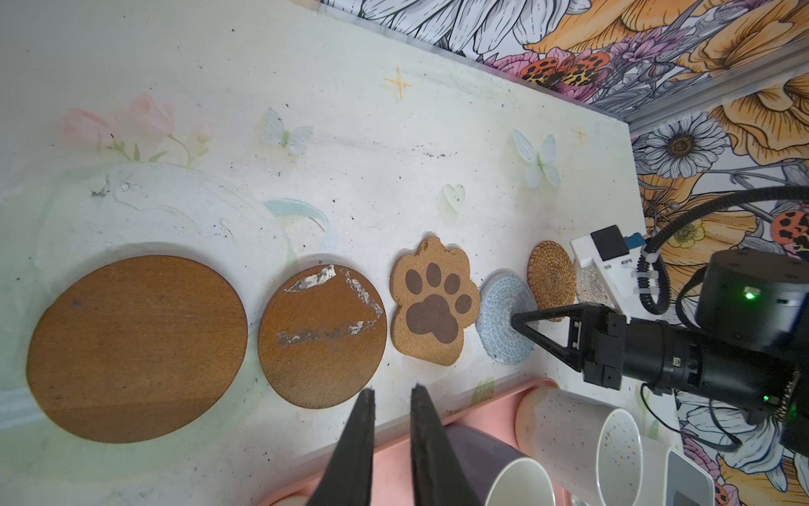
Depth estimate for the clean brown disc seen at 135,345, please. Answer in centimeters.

18.4 cm

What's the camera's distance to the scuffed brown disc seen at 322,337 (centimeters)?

23.9 cm

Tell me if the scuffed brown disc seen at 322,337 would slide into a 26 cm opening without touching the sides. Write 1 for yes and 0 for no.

1

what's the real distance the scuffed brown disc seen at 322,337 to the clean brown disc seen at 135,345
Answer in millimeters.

121 mm

